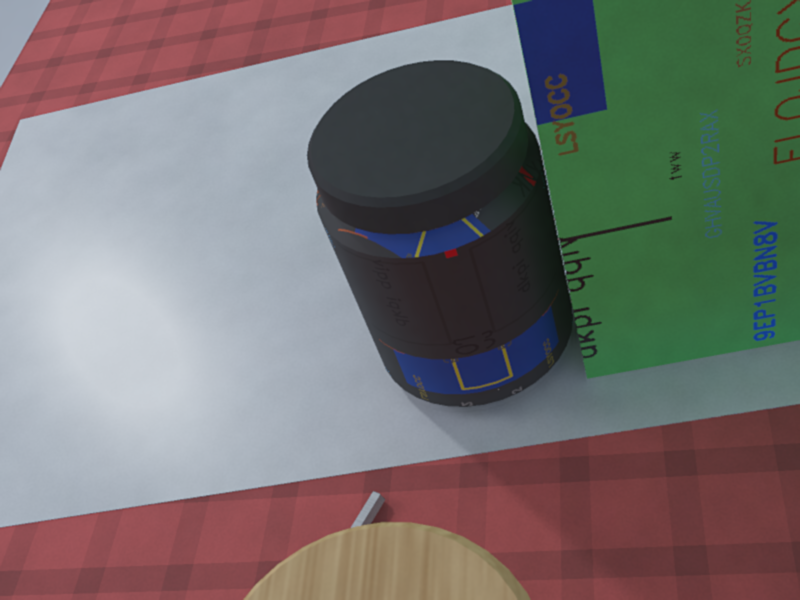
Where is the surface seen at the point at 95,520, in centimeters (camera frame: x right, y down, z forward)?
(-11.1, 8.1, 36.6)

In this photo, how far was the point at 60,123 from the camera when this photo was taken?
554 millimetres

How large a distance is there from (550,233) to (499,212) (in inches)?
1.33

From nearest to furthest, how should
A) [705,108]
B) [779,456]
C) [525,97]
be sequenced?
1. [705,108]
2. [779,456]
3. [525,97]

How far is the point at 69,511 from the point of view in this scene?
37.1 cm

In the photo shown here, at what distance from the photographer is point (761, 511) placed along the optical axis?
303 mm

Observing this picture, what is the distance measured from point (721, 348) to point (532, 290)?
0.237 feet

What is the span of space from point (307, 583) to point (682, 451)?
0.19 meters

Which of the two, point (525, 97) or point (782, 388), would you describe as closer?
point (782, 388)

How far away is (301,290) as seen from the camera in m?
0.42

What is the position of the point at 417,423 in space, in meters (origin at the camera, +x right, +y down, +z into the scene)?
(0.006, 0.044, 0.357)

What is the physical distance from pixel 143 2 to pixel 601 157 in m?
0.43

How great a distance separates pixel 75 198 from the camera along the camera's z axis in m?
0.50

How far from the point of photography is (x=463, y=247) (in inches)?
11.54

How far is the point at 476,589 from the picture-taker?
0.529 feet

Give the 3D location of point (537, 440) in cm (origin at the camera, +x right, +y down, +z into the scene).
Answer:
(4.7, 4.8, 34.0)

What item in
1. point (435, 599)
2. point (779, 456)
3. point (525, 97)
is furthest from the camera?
point (525, 97)

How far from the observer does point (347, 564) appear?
0.558 ft

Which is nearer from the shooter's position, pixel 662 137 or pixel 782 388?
pixel 662 137

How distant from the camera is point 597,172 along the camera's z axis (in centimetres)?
28.1

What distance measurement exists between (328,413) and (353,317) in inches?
1.82

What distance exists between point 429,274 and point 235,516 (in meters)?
0.12

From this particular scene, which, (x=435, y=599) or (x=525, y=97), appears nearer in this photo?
(x=435, y=599)
